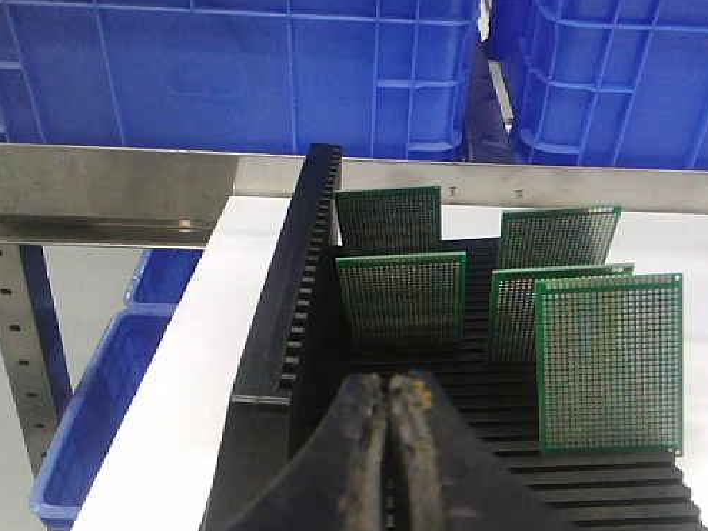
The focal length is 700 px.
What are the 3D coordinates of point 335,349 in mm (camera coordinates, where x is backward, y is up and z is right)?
(-363, -44, -10)

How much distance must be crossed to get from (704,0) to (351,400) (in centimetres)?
50.4

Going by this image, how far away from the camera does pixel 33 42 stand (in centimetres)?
53.0

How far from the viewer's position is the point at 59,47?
0.533 metres

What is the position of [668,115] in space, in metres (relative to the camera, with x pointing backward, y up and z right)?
(-0.551, 0.120, 0.251)

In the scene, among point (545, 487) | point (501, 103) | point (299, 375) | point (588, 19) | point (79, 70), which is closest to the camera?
point (299, 375)

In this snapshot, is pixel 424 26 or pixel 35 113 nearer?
pixel 424 26

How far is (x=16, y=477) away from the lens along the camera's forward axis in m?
1.266

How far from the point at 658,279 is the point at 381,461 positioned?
222mm

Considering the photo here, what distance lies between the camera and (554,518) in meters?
0.071

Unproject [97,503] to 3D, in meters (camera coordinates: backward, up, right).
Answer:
(-0.320, -0.105, -0.113)

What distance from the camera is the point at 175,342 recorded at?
419 mm

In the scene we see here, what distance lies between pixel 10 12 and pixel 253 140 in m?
0.191

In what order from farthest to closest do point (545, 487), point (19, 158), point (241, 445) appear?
point (19, 158) → point (545, 487) → point (241, 445)

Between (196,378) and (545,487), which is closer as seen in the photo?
(545,487)

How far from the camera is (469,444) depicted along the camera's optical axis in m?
0.088

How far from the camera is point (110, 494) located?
1.061 feet

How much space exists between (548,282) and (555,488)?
0.085 m

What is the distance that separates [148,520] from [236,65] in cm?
34.5

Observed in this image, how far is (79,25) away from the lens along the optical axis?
520 millimetres

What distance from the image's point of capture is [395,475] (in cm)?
10.4

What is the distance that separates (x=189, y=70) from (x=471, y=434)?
19.67 inches

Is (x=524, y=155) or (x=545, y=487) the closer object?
(x=545, y=487)
